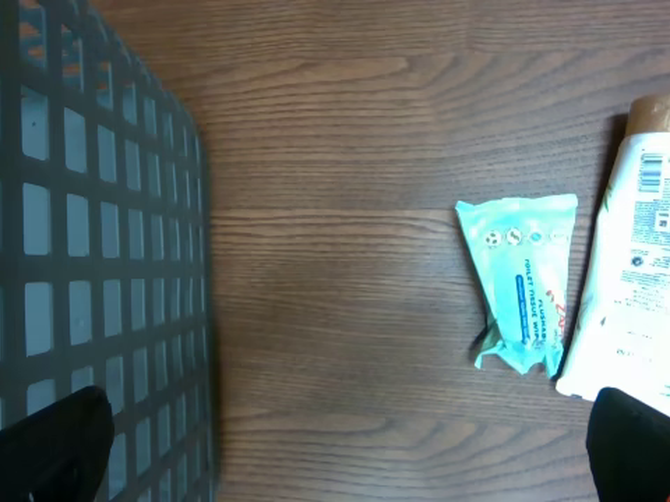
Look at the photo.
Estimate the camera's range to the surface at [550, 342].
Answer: about 0.30 m
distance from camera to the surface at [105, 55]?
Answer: about 0.22 m
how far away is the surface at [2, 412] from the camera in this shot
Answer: about 0.15 m
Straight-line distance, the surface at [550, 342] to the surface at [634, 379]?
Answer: about 0.06 m
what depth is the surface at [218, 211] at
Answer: about 0.38 m
